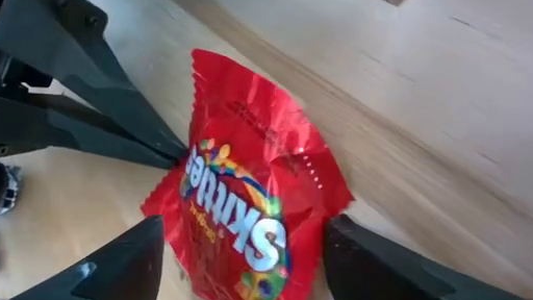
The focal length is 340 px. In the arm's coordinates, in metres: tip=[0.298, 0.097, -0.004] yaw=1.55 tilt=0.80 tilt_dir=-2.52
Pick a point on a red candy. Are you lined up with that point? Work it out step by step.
Red candy: at (246, 202)
Going straight down, the gripper lands at: (250, 233)
Gap right in the image ≈ 0.002 m
Gap up in the image ≈ 0.008 m
Image right, in the arm's axes = (cos(yaw), sin(yaw)) = (cos(1.55), sin(1.55)) = (0.021, 1.000)
Image up, in the arm's axes = (-sin(yaw), cos(yaw)) = (-1.000, 0.021)
Move = gap right · image right + gap up · image up = 0.002 · (0.021, 1.000) + 0.008 · (-1.000, 0.021) = (-0.008, 0.002) m
Goal = tip + move = (0.298, 0.097) + (-0.008, 0.002) = (0.290, 0.099) m
Length of the move = √((-0.008)² + 0.002²) = 0.008 m
Lined up (within 0.02 m)? 0.008 < 0.02, so yes
